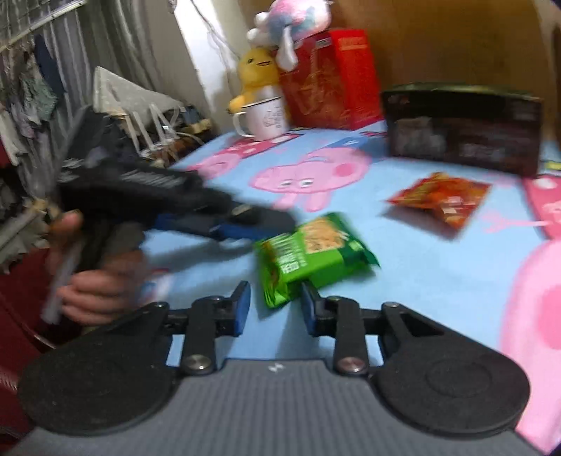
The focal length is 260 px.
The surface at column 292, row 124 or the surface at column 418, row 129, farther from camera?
the surface at column 292, row 124
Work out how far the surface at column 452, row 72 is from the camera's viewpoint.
329 mm
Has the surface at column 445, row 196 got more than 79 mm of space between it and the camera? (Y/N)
Y
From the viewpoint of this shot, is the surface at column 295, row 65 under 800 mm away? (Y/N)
Y
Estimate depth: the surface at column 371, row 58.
410 mm
